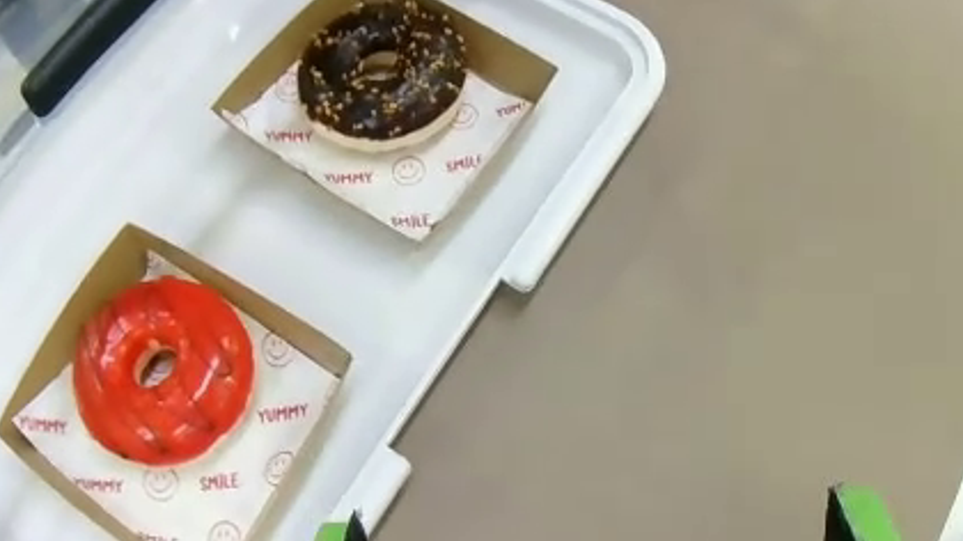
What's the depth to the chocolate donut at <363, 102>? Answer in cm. 41.6 cm
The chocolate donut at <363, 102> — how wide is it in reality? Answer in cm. 9.0 cm
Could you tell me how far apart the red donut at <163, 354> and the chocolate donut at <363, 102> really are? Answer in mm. 163 mm
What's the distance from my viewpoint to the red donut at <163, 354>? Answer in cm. 36.3 cm
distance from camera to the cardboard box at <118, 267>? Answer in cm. 37.5 cm
